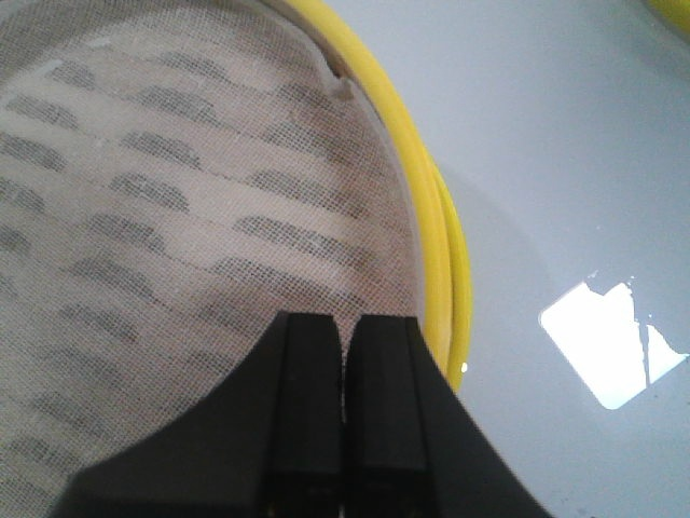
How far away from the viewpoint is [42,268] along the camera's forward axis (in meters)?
0.205

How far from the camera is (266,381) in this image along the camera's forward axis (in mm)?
88

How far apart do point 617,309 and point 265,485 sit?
0.235 metres

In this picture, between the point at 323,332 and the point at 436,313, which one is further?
the point at 436,313

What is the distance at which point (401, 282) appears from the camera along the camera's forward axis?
0.179 meters

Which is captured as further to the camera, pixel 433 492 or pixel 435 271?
pixel 435 271

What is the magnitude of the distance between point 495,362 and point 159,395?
0.508 feet

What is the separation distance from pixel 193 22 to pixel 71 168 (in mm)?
75

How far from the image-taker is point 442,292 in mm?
157

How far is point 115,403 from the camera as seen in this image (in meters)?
0.191

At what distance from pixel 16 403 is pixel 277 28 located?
0.164 meters

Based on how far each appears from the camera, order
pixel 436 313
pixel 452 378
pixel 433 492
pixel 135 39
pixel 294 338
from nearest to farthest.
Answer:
1. pixel 433 492
2. pixel 294 338
3. pixel 436 313
4. pixel 452 378
5. pixel 135 39

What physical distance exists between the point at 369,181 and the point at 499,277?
0.108 meters

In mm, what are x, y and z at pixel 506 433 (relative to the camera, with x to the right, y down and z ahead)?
(77, 95, 254)

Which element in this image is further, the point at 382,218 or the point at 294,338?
the point at 382,218

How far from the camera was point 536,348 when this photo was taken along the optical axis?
0.842 feet

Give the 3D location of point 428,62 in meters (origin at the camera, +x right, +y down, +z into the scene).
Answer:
(0.042, -0.088, 0.272)

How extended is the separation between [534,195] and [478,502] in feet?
0.714

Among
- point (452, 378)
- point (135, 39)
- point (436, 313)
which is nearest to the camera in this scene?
point (436, 313)

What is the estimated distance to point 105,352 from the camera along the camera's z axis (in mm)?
195

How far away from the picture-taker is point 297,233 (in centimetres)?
19.0

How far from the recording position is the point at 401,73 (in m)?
0.272

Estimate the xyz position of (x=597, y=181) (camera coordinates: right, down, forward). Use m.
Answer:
(0.124, -0.026, 0.262)
